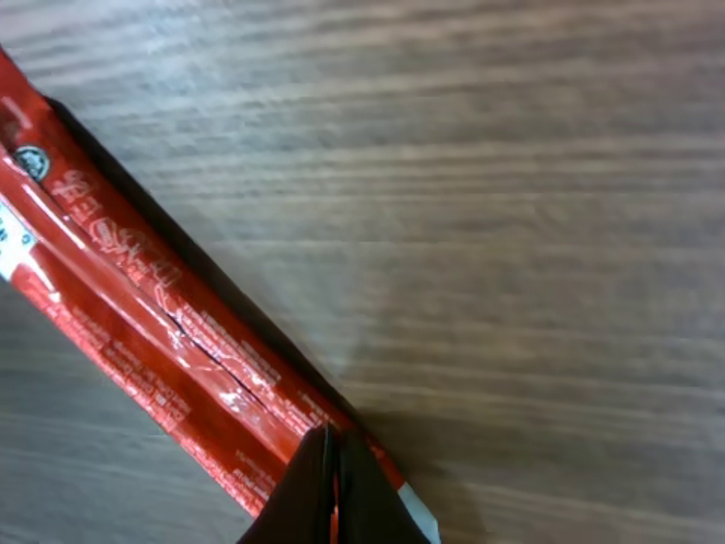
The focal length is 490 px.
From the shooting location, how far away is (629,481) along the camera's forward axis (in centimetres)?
8.9

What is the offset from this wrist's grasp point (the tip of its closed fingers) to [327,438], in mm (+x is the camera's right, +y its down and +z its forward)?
(-1, -6, -10)

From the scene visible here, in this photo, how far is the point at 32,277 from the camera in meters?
0.095

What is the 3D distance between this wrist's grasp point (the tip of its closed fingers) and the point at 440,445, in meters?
0.021

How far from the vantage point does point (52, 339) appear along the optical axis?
0.116 metres

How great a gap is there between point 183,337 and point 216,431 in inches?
0.85

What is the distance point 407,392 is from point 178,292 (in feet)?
0.158

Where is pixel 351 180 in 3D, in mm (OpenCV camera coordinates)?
(-2, -16, 84)

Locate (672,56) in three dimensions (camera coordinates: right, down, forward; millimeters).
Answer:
(42, -29, 68)

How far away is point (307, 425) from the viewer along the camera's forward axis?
0.096 meters

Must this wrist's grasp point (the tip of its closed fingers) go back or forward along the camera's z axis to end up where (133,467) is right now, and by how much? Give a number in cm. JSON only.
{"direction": "forward", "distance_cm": 2.8}

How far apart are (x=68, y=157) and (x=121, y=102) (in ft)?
0.050

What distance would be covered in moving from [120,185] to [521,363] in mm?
85

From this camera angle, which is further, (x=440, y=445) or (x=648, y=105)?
(x=440, y=445)

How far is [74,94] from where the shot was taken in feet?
0.304

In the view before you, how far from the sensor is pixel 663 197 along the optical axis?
74 mm

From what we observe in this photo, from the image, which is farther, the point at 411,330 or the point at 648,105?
the point at 411,330

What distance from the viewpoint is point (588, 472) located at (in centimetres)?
9.1

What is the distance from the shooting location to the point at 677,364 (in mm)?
81

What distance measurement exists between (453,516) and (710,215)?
0.237 feet

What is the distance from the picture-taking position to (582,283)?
0.080m

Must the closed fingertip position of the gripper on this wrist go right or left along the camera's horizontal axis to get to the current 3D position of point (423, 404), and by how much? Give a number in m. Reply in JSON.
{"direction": "right", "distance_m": 0.017}

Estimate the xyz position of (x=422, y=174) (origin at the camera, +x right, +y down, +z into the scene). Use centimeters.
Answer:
(1.0, -1.6, 8.1)
